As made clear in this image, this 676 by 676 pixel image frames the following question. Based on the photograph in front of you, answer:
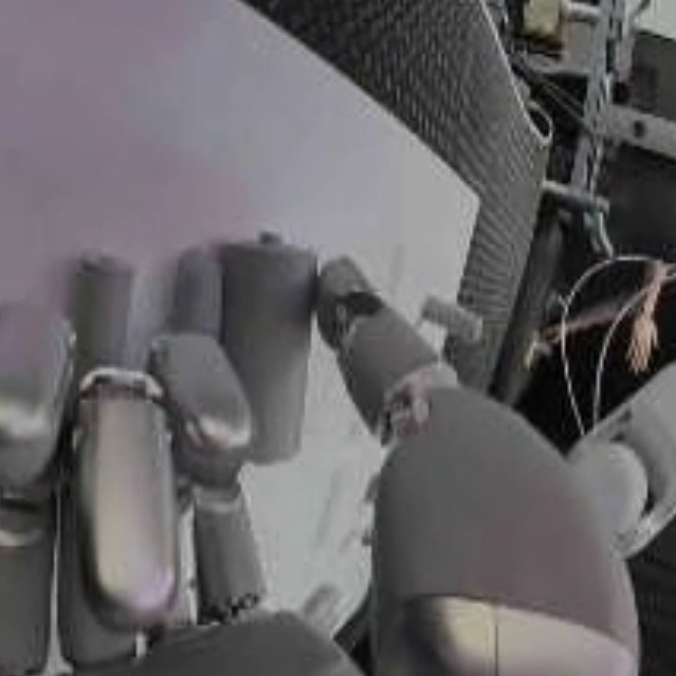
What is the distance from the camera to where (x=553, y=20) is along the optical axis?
1.187 meters

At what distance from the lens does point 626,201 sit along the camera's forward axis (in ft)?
3.619

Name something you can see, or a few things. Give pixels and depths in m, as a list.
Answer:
- board [125,87]: 0.098 m

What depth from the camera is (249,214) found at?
15.1 cm

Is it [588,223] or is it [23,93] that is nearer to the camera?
[23,93]

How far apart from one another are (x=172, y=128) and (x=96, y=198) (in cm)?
2.9

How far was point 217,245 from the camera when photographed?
5.58 inches

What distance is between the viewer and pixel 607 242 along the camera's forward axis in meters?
1.103

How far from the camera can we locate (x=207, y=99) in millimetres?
122

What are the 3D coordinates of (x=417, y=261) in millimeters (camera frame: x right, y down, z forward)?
(54, -42, 290)

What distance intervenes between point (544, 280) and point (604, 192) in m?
0.396

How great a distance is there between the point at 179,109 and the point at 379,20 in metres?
0.123

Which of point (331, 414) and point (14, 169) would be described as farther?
point (331, 414)

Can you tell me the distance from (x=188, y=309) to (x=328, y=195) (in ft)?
0.269

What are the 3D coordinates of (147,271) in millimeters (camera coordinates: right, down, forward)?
(-58, -17, 121)

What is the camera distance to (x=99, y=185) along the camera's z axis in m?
0.100

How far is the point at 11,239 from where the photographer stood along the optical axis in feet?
0.270
